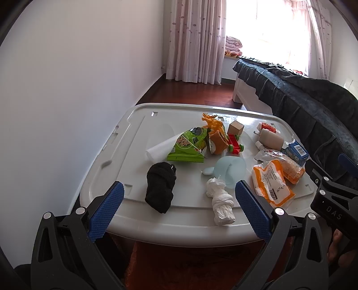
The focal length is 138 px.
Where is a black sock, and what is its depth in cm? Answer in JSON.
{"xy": [161, 187], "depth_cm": 20.2}
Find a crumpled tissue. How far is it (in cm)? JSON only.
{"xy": [220, 200], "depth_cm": 20.0}
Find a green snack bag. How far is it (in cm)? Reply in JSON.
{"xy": [190, 145], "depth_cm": 28.6}
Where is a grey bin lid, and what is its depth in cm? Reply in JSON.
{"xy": [107, 156], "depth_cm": 29.5}
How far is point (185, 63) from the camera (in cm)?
165.1
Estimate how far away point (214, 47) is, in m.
1.47
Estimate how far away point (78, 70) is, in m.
0.39
